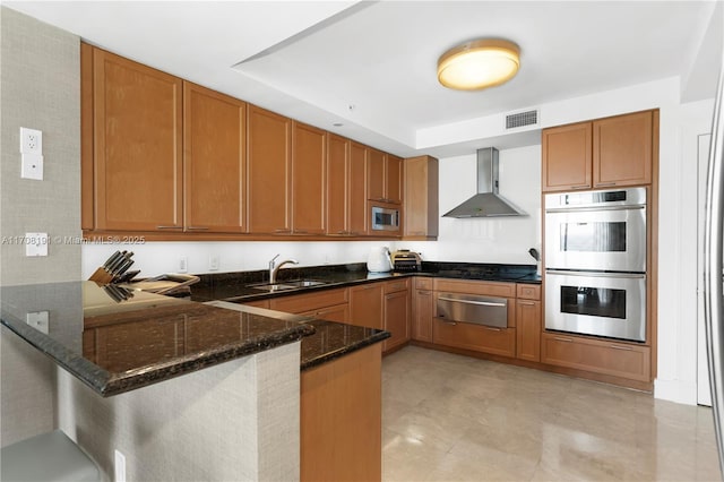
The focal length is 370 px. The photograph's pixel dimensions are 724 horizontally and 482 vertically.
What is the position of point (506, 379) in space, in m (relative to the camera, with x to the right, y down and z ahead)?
(1.25, 1.20, 3.23)

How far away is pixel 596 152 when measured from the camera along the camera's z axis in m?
3.15

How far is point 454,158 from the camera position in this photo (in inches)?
180

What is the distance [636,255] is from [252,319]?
3230 millimetres

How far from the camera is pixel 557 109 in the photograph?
3314mm

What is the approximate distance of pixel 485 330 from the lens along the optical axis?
3.70 meters

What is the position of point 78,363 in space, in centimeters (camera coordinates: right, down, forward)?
(-44, 19, 58)

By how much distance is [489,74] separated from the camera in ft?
8.09

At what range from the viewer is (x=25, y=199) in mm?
1734

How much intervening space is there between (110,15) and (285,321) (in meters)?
1.87

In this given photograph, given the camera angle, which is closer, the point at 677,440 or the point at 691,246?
the point at 677,440

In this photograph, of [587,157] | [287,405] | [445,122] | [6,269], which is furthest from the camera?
[445,122]

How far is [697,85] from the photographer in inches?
99.8

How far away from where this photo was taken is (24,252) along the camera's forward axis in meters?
1.73

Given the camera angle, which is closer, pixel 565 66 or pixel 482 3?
pixel 482 3

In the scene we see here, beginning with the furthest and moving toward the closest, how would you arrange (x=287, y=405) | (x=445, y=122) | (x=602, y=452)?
1. (x=445, y=122)
2. (x=602, y=452)
3. (x=287, y=405)

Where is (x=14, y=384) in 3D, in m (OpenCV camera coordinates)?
(-1.59, 0.65, 1.70)

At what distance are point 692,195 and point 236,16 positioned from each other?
332 centimetres

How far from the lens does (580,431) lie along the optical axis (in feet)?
7.71

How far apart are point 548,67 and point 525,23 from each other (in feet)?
2.21

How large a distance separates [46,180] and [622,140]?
389 centimetres

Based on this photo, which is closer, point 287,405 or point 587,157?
point 287,405

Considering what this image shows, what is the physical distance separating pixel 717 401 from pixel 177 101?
2731 mm
